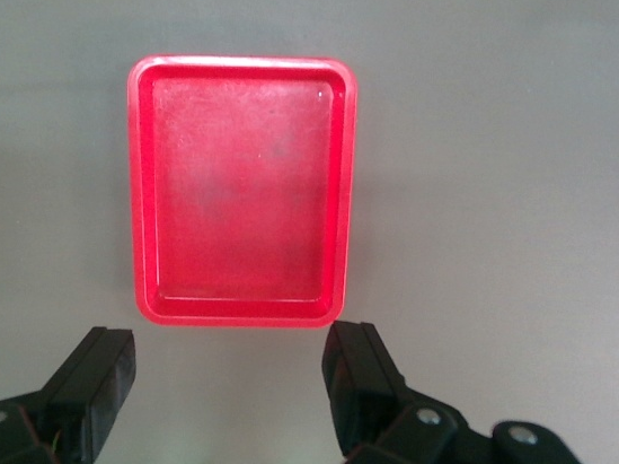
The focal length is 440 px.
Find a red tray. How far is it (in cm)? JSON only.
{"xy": [241, 141], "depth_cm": 53.9}
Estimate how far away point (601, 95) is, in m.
0.528
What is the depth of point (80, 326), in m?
0.591
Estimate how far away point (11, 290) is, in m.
0.581
